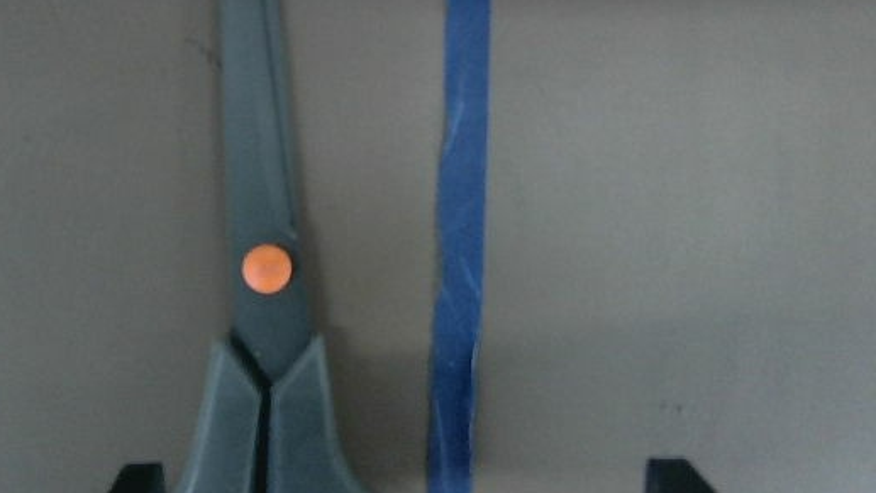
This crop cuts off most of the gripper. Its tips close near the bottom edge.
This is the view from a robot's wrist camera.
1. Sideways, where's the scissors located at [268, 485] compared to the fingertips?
left 1.1 inches
